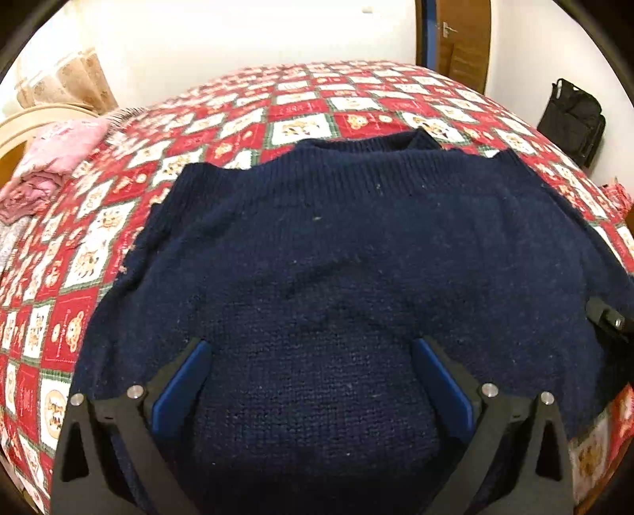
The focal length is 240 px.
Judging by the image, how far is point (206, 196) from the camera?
174 mm

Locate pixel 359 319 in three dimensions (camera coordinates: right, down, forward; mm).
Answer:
(21, 21, 100)

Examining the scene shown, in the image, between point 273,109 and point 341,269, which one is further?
point 273,109

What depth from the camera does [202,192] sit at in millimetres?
174

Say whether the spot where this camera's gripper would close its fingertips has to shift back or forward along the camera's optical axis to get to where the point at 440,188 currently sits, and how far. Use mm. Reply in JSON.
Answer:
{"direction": "forward", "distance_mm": 24}

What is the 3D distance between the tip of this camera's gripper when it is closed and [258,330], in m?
0.037

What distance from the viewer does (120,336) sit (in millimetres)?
110

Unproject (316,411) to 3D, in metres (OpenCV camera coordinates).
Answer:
(0.003, 0.052, 0.080)

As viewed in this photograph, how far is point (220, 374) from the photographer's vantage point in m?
0.093

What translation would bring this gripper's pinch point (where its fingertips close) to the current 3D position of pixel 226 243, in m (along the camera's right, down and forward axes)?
(-0.049, -0.051, 0.008)

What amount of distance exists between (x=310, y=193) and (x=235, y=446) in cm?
14.8

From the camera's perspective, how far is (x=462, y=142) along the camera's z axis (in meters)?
0.238

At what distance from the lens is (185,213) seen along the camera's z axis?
0.165 m

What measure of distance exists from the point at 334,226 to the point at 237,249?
2.20 inches

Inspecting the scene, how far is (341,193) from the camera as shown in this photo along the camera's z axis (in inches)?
6.00

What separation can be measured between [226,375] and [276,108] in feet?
1.310

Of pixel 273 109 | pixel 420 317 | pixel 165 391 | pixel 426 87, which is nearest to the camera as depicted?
pixel 165 391

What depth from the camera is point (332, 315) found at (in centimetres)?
10.3

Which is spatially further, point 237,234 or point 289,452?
point 237,234

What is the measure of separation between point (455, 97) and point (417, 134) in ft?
1.313

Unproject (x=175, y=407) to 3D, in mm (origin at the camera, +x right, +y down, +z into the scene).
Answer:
(-47, 48, 66)

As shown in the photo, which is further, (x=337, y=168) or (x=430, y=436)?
(x=337, y=168)

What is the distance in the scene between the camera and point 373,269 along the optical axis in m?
0.114

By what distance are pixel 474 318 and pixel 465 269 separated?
0.095 ft

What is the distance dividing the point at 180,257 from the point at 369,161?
0.149 m

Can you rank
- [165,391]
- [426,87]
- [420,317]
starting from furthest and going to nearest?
1. [426,87]
2. [420,317]
3. [165,391]

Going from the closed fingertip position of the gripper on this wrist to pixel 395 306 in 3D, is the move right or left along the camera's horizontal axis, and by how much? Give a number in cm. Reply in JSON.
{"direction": "right", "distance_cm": 3.8}
